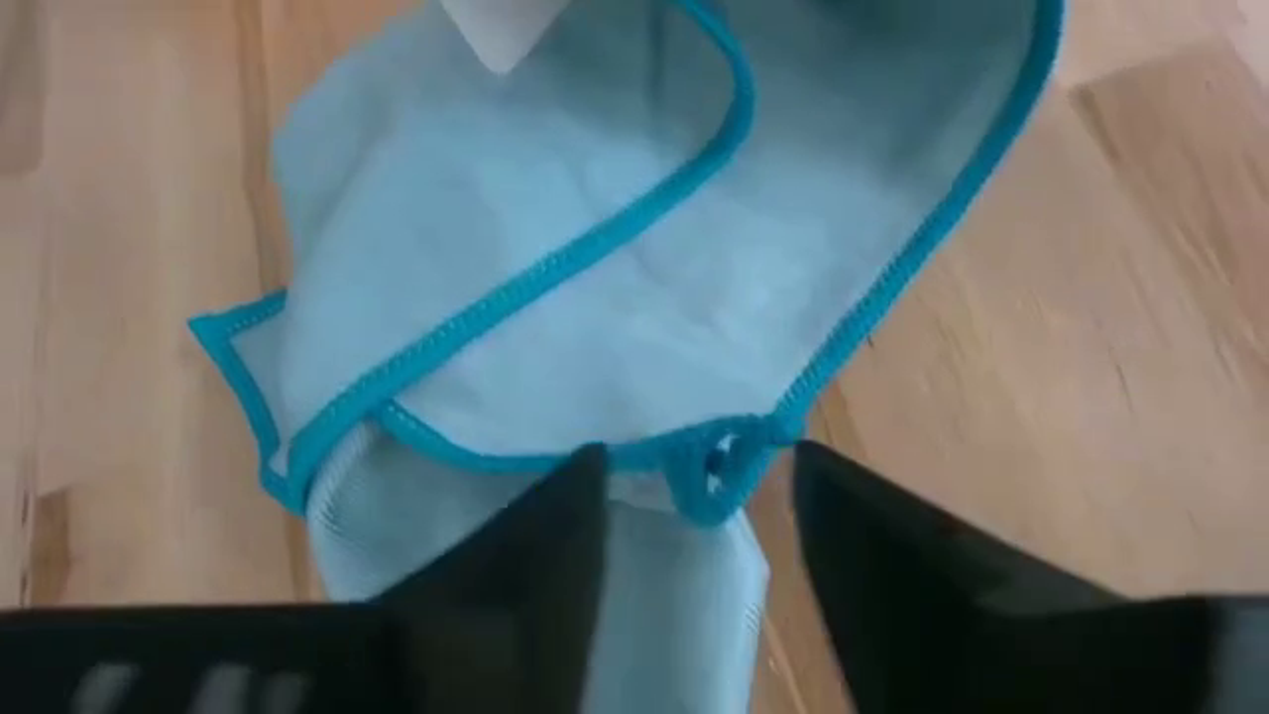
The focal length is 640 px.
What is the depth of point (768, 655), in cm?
13.7
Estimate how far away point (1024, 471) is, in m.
0.137
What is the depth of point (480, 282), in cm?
13.8
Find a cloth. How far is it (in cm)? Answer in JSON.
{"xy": [619, 229], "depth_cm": 14.9}
